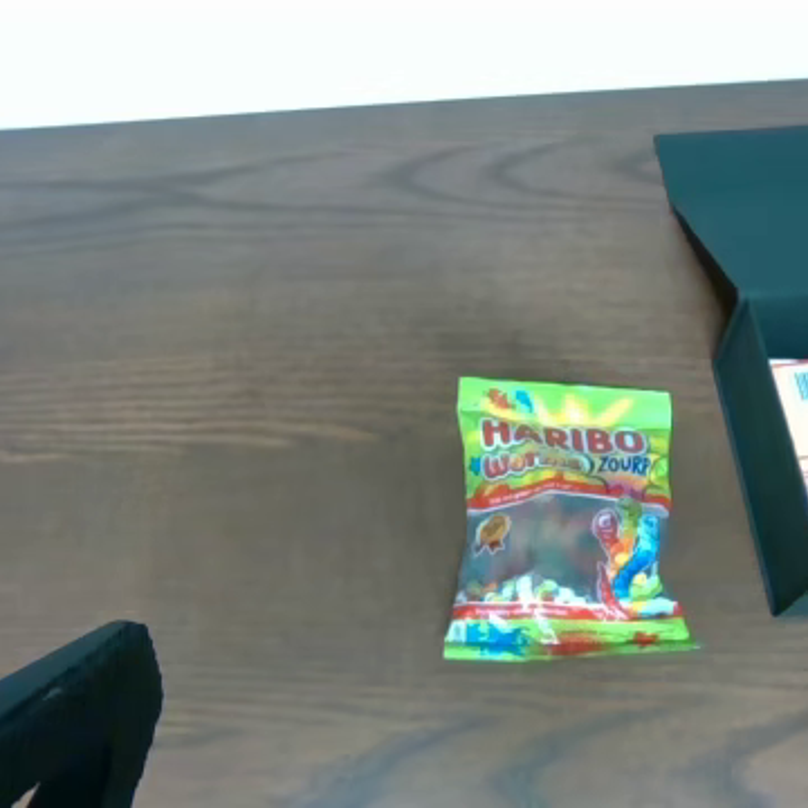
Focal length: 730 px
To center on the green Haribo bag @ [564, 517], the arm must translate right.
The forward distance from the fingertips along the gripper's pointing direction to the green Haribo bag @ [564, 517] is 29.0 centimetres.
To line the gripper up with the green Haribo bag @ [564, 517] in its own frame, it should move 4.6 centimetres to the right and 17.8 centimetres down.
